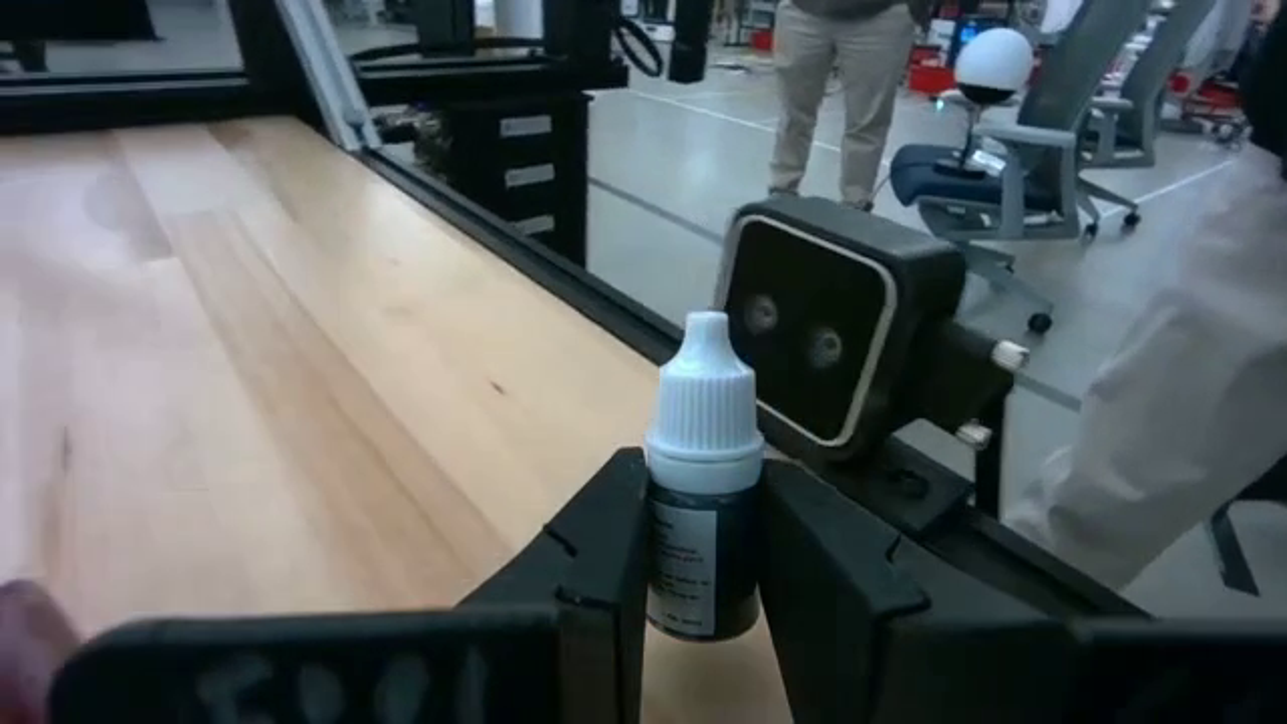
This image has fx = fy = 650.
Input: I need the length of the small white bottle.
Output: 4.8 centimeters
Input: Tell me the width of the small white bottle in the real world.
Output: 1.5 centimeters
Input: What's the depth to the small white bottle?
Output: 9.2 centimeters
